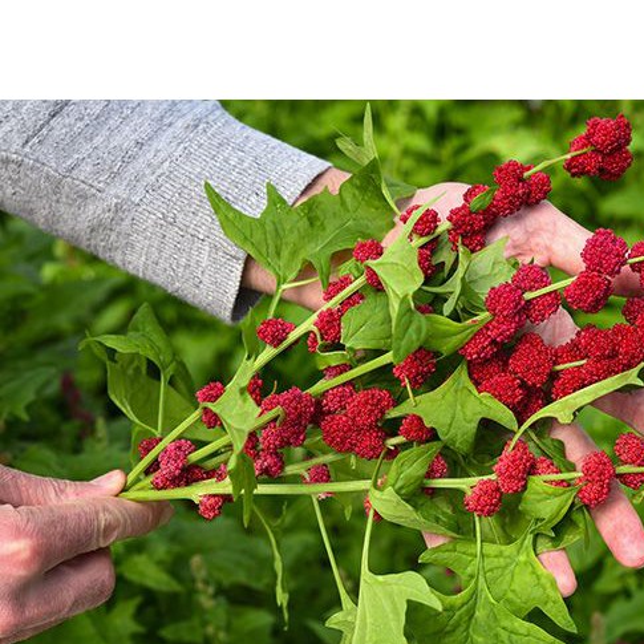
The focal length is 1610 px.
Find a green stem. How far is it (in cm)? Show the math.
Pixel: (331, 555)
Endpoints: (314, 498), (345, 607)
Span in the image = √((345 - 314)² + (607 - 498)²) = 113 px
Physical span ≈ 4.4 cm
Distance = focal length · physical span / span in the image = 1610 · 4.4 / 113 = 62.7 cm
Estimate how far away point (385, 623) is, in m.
0.597
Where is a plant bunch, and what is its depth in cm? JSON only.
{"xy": [434, 401], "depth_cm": 60.5}
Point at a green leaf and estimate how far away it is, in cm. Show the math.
Pixel: (308, 225)
Endpoints: (230, 239), (392, 207)
Span in the image = √((392 - 230)² + (239 - 207)²) = 165 px
Physical span ≈ 6.5 cm
Distance = focal length · physical span / span in the image = 1610 · 6.5 / 165 = 63.4 cm
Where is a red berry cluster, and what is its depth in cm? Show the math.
Pixel: (495, 202)
Endpoints: (449, 238), (542, 171)
Span in the image = √((542 - 449)² + (238 - 171)²) = 115 px
Physical span ≈ 4.5 cm
Distance = focal length · physical span / span in the image = 1610 · 4.5 / 115 = 63.0 cm
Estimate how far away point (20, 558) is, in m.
0.609
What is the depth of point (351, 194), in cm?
62.8
